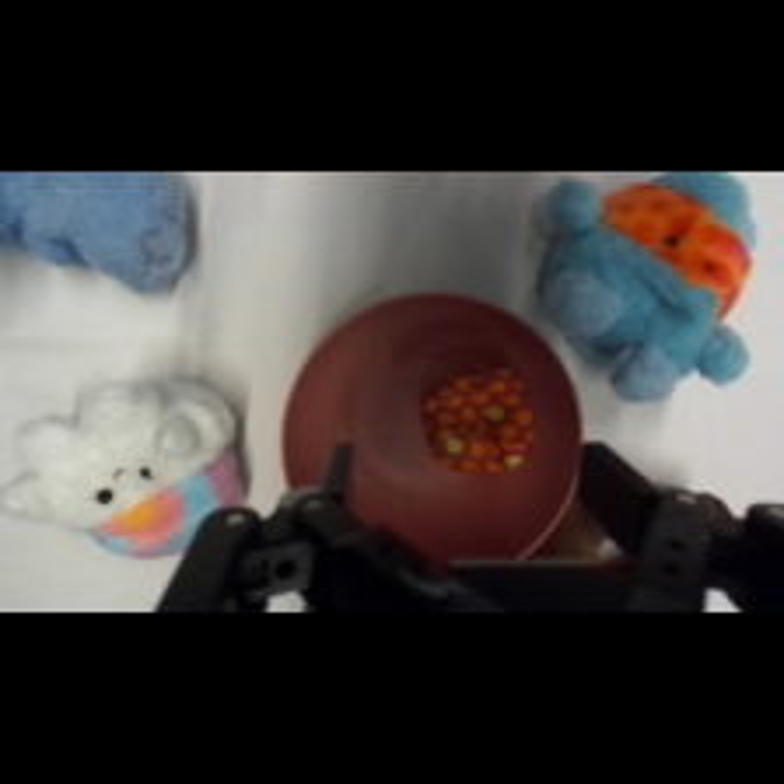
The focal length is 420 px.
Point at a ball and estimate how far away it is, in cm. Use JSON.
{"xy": [481, 421], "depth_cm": 29.2}
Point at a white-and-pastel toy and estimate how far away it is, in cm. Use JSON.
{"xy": [124, 463], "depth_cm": 25.0}
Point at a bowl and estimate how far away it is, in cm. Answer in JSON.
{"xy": [351, 393], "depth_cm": 28.9}
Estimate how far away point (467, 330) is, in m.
0.264
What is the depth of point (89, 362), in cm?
29.0
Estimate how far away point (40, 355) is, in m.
0.288
